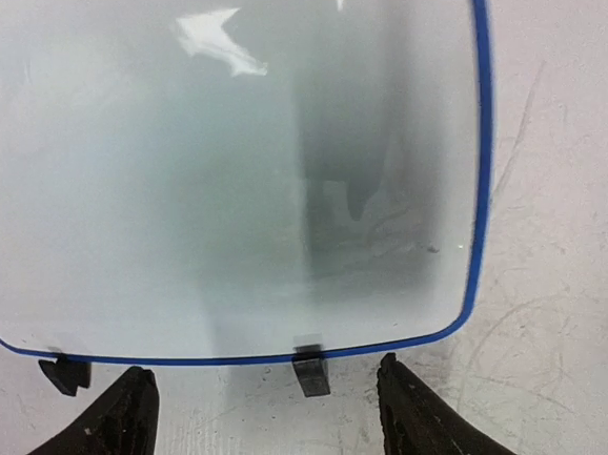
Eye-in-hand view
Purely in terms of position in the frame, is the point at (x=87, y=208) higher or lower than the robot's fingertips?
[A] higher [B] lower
A
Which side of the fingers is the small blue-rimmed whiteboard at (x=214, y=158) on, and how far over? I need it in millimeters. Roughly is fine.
left by 18 millimetres
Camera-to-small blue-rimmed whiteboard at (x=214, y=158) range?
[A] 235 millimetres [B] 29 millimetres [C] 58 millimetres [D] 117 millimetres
D
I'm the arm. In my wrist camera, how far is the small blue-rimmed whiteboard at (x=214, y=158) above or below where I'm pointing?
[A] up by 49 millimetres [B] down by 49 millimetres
A
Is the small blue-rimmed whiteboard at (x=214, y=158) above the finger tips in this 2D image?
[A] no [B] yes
B
